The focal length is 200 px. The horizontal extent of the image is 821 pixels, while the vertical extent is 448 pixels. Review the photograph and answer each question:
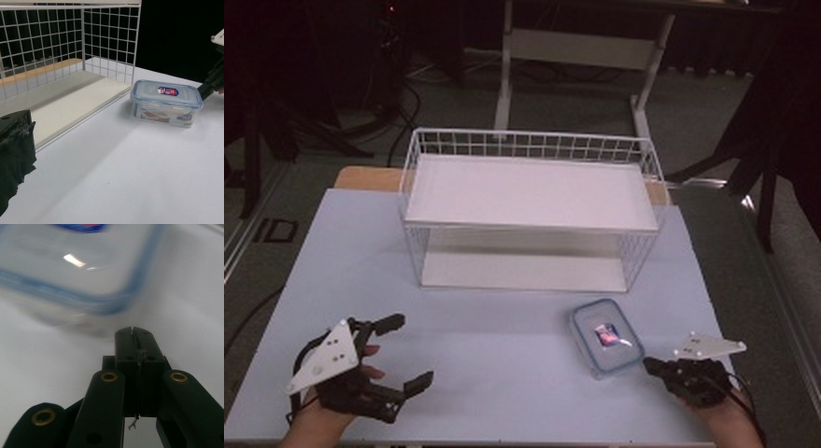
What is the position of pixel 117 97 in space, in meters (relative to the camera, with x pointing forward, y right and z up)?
(0.458, 0.011, 0.033)

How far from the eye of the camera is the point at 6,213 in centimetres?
21.4

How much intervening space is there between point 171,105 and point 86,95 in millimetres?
179

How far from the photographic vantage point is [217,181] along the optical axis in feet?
0.874

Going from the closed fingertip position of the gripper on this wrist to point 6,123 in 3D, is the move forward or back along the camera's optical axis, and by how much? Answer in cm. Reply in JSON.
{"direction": "back", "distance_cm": 3.8}

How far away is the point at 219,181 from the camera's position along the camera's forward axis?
10.50 inches

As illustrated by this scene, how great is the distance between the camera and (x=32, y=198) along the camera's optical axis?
0.760 feet

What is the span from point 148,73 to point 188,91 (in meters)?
0.245

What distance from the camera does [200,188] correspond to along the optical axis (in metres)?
0.255

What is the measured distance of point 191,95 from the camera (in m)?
0.382

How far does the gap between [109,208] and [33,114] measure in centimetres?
21.7

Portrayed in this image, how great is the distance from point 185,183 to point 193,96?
179 mm

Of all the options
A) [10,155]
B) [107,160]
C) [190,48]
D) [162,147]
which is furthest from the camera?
[190,48]

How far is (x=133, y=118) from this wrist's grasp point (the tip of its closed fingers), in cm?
28.2

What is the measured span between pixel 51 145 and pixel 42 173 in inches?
2.30

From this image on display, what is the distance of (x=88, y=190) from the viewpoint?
246 mm

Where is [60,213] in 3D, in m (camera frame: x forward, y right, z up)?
(0.217, -0.056, -0.109)

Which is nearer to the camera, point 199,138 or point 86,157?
point 86,157

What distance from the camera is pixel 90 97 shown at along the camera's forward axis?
1.405 feet

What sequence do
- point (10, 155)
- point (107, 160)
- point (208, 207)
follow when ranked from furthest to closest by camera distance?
point (107, 160) → point (208, 207) → point (10, 155)

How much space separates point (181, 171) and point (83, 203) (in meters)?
0.140

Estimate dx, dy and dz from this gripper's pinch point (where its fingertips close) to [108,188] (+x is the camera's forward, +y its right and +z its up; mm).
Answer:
(136, -14, -86)

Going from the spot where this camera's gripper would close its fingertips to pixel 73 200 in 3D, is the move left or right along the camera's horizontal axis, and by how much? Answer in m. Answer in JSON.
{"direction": "left", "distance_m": 0.054}

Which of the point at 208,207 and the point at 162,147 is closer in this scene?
the point at 208,207

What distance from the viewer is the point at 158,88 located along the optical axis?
0.402 meters

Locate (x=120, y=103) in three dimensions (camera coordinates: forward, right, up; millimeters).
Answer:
(441, 19, 17)

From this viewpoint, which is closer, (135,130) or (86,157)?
(86,157)
